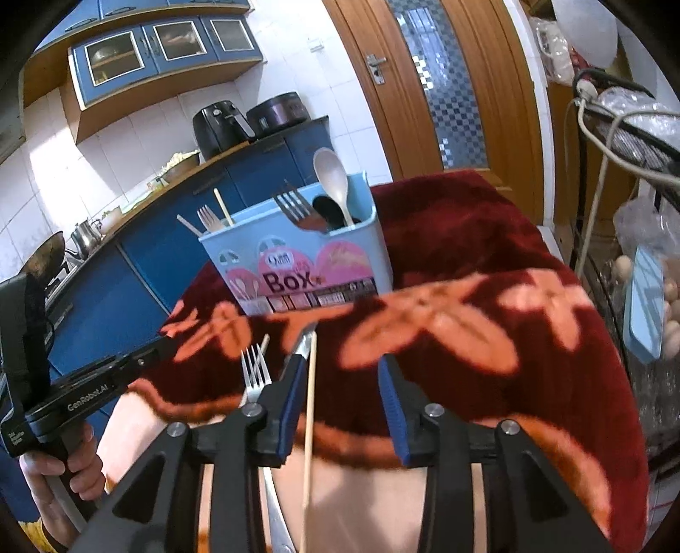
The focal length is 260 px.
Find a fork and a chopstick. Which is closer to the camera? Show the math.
Fork: at (296, 208), depth ≈ 19.4 cm
Chopstick: at (313, 354), depth ≈ 21.5 cm
Comparison: 19.4 < 21.5
Closer to the camera: fork
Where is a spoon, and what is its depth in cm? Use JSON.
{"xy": [329, 169], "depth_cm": 23.7}
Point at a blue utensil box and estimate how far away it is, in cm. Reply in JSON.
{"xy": [275, 267], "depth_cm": 25.0}
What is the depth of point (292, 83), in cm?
112.8
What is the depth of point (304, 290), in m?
0.263
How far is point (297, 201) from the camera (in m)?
0.190
